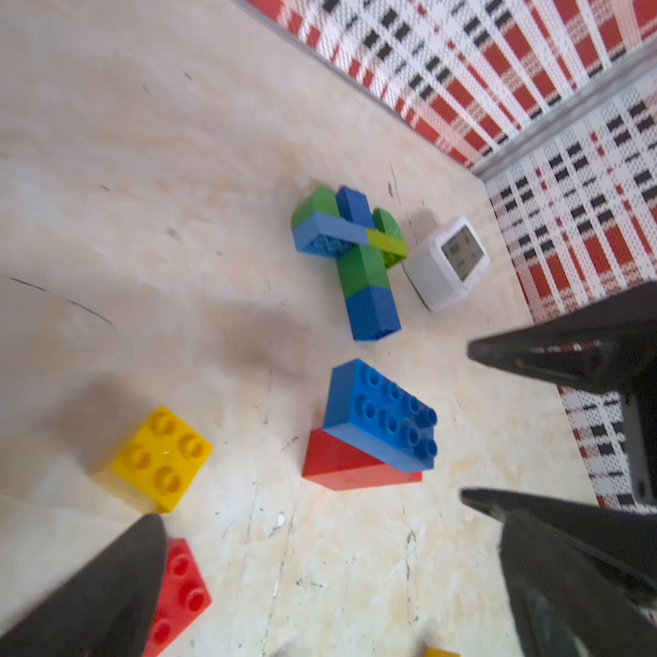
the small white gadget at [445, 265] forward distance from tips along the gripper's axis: 33 centimeters.
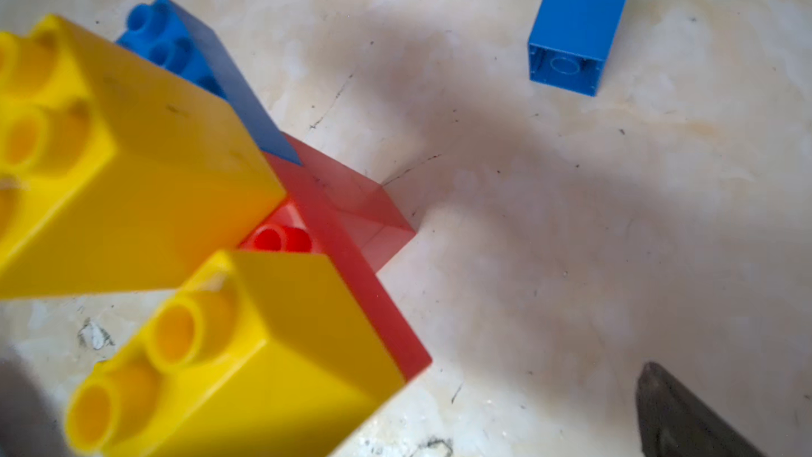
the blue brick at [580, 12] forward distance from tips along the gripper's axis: 10 centimeters.
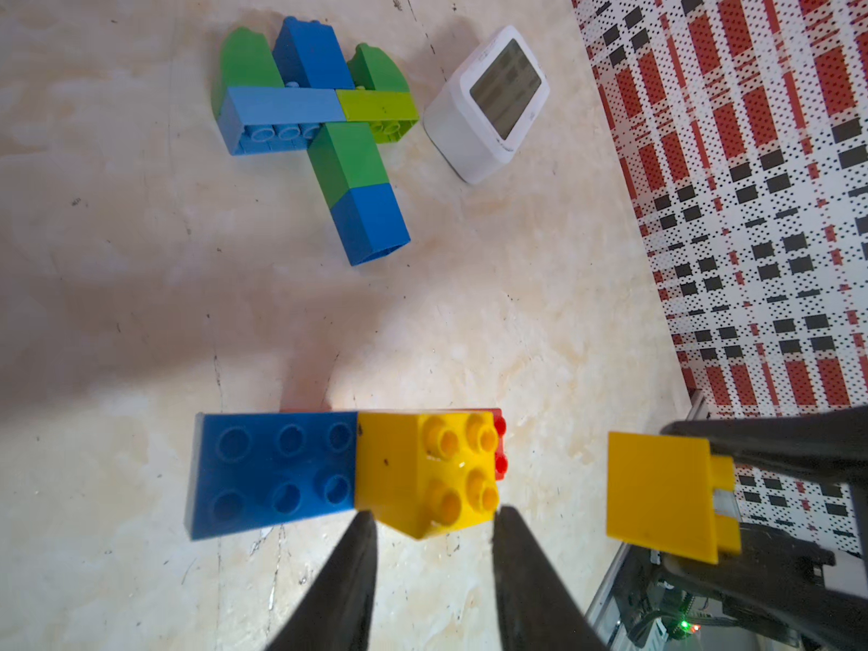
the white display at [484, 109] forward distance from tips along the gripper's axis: 27 centimeters.
